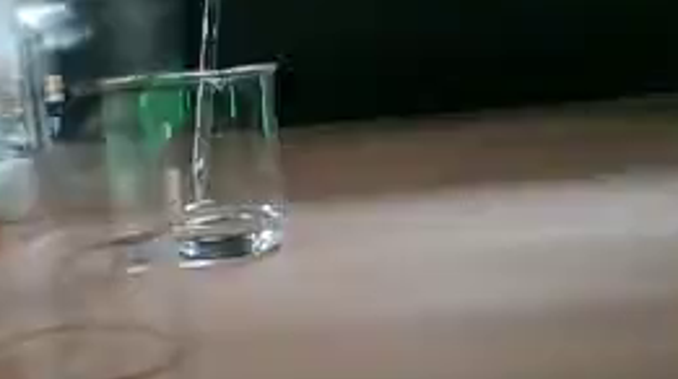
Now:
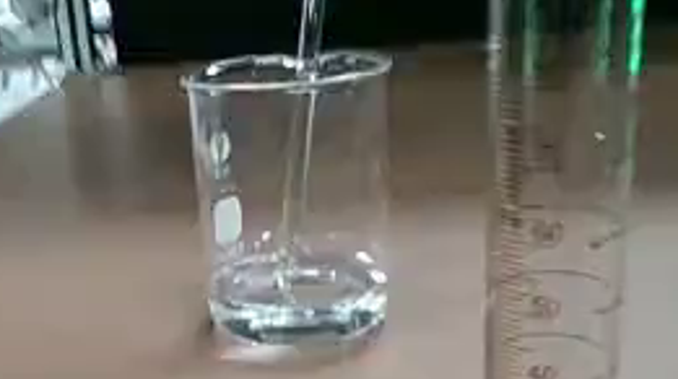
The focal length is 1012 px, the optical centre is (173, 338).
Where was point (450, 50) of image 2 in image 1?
[351, 128]
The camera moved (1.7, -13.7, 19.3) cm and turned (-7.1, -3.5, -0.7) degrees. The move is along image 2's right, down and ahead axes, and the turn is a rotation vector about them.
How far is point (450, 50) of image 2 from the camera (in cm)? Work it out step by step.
Same point in image 1: (351, 128)
Lens distortion: small
Without the rotation = (351, 128) rotated by (7.1, 3.5, 0.7) degrees = (426, -8)
Disparity in y = -8 − 50 = -58 px
Pixels from centre = -8 − 338 = -346 px
Depth = (focal length × move down − pixels from centre × move ahead) ÷ disparity = (1012 × (-13.7) − (-346) × 19.3) ÷ (-58) = (-13864.4 − (-6677.8)) ÷ (-58) = -7186.6 ÷ (-58) = 123.9 cm
